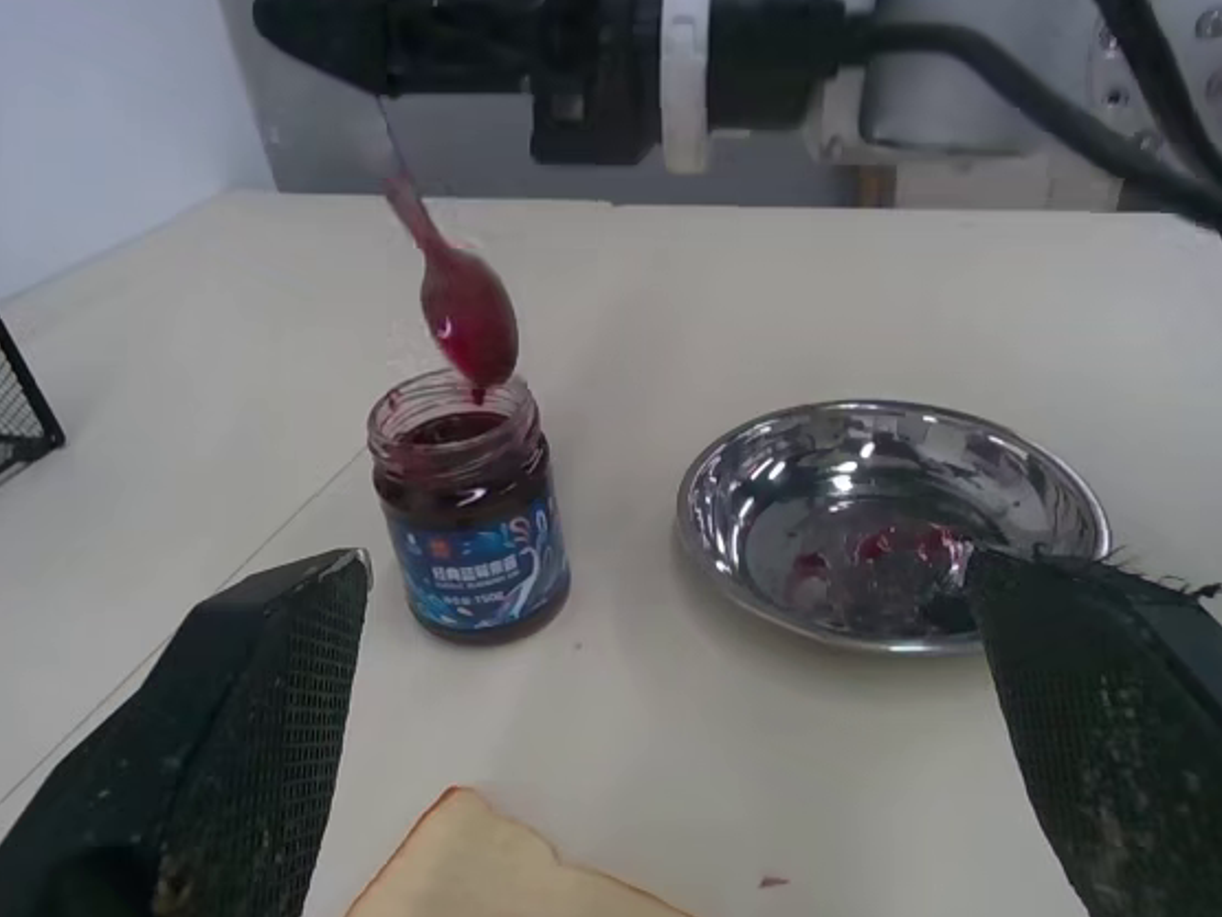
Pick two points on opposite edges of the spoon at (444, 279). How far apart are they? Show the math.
Real size ≈ 2.1 cm
Edges: (420, 292), (485, 260)
Size in the image = √((485 - 420)² + (292 - 260)²) = 72 px
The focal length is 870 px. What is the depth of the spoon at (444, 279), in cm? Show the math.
Distance from the camera = focal length × real size / size in the image = 870 × 2.1 / 72 = 25.4 cm
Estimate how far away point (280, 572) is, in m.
0.088
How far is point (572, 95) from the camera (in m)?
0.199
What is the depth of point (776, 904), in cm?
21.2
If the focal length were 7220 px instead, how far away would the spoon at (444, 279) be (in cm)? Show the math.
Distance from the camera = focal length × real size / size in the image = 7220 × 2.1 / 72 = 210.6 cm
